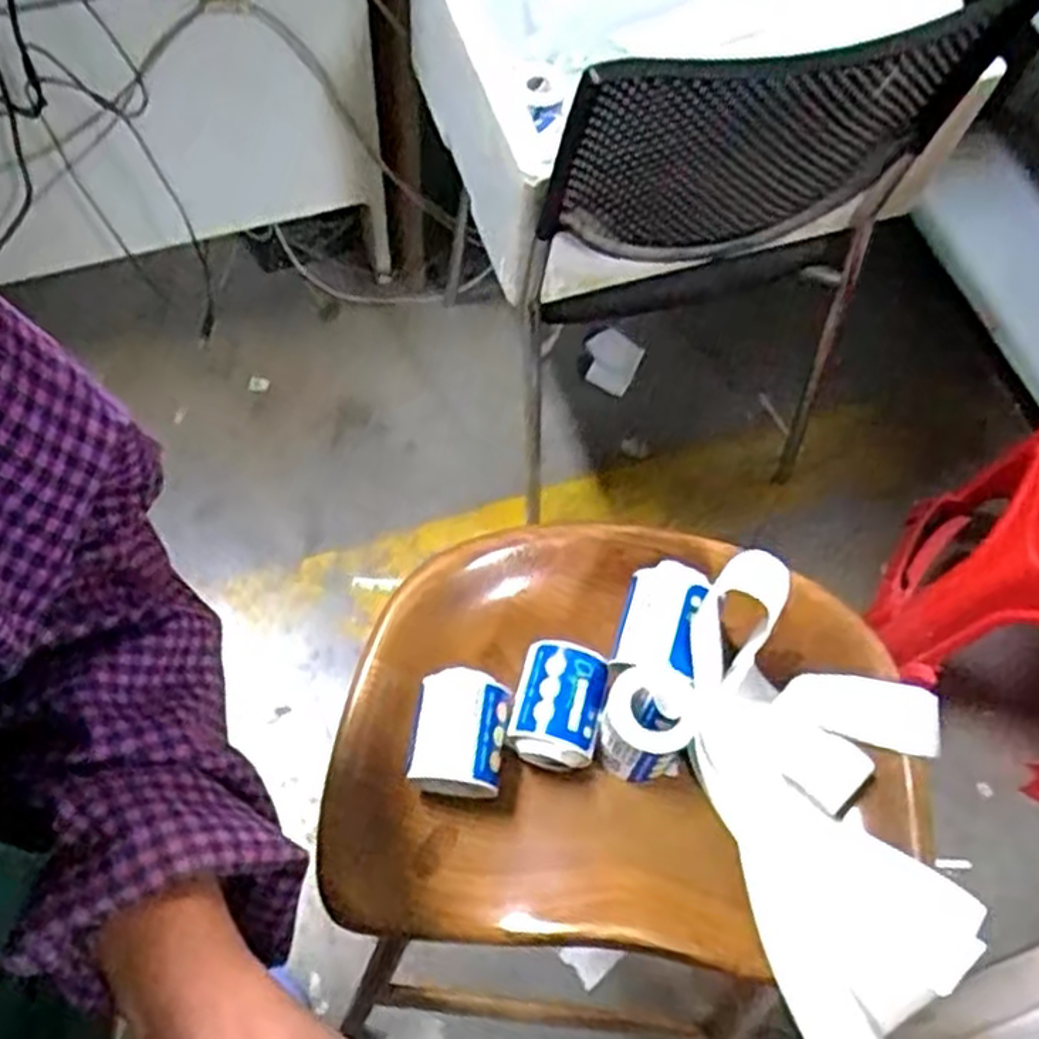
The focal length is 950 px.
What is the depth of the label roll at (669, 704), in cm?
61.0
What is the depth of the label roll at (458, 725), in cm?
60.5
